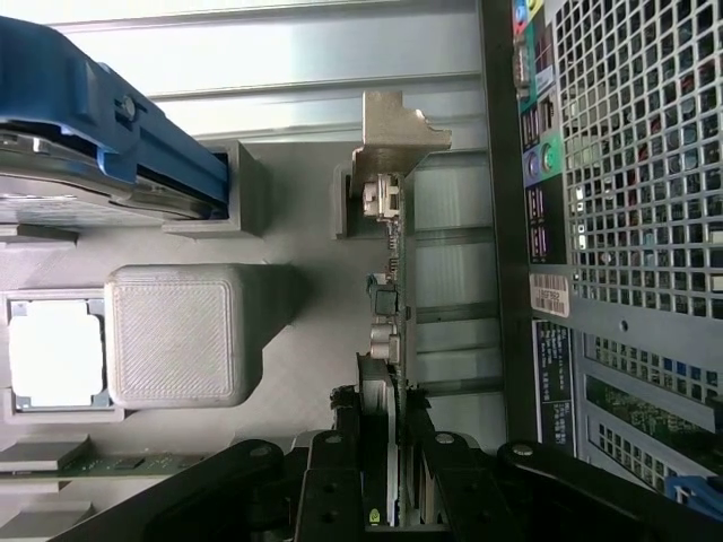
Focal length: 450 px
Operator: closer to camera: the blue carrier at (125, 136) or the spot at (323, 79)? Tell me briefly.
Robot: Looks like the blue carrier at (125, 136).
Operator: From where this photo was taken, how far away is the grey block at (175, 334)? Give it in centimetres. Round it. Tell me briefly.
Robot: The depth is 9 cm.
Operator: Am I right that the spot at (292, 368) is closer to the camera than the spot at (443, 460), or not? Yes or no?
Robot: No
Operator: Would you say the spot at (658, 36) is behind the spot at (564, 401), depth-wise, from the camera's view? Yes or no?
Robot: No
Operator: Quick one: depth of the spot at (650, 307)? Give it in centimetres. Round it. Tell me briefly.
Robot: Looks like 13 cm.
